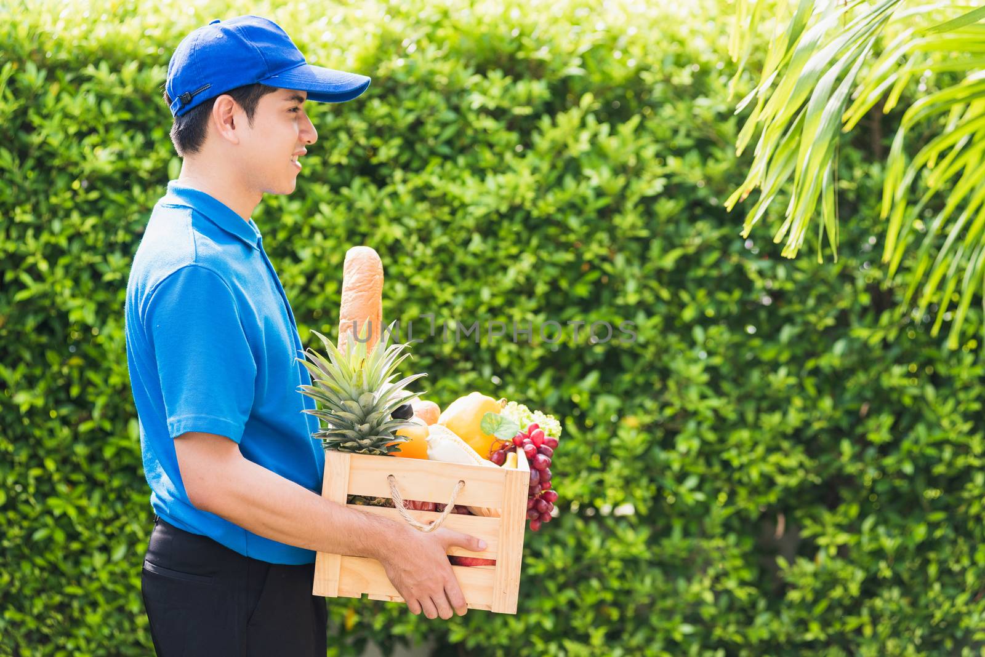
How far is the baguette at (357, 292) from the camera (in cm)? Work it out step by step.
Endpoints: (372, 248), (367, 352)
Physical span ≈ 14.2 cm
Apparent span = √((372 - 367)² + (352 - 248)²) = 104 px
Focal length ≈ 3920 px
Depth = focal length · physical span / apparent span = 3920 · 14.2 / 104 = 535.2 cm
